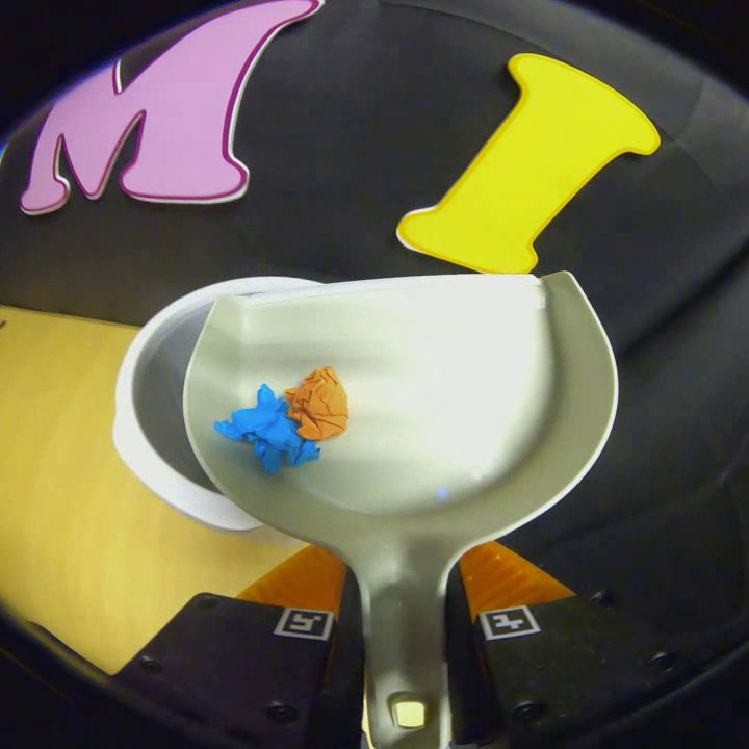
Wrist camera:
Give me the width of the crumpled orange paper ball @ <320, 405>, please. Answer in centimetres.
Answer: 3.1 cm
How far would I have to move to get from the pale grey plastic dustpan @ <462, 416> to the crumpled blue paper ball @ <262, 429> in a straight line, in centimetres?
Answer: It comes to 9.7 cm.
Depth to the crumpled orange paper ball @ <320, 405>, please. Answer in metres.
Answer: Roughly 0.159 m.
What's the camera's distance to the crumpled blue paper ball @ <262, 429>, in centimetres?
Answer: Estimated at 15.1 cm.
